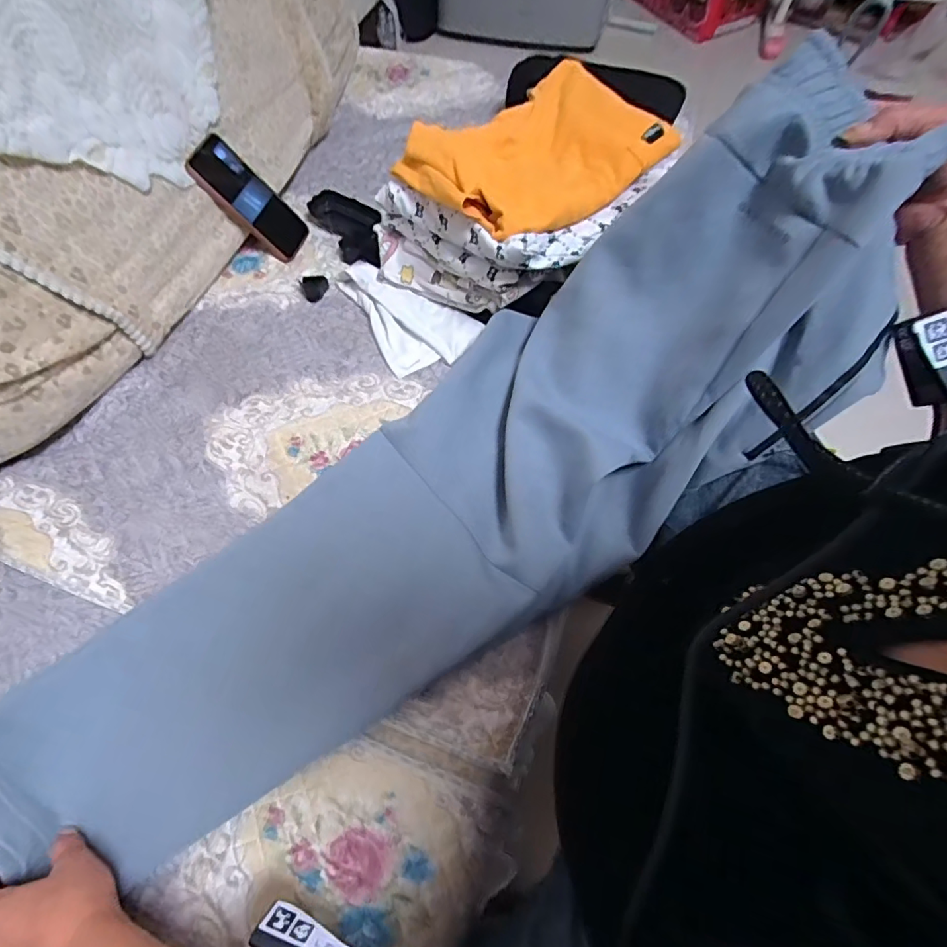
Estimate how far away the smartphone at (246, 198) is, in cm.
67.5
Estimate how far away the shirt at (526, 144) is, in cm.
57.2
